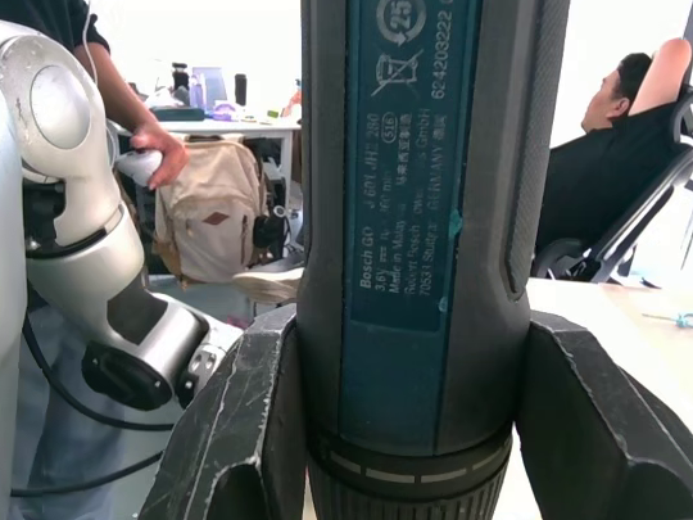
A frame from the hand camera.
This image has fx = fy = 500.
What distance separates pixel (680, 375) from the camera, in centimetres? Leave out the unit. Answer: 50.2
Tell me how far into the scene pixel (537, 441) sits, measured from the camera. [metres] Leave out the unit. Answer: 0.077
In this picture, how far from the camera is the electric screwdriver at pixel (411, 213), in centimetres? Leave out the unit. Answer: 6.5
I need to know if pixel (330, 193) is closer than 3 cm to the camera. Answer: no
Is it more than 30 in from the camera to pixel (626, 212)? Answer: yes
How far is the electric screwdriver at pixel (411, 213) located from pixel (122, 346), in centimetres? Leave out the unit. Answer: 31.3
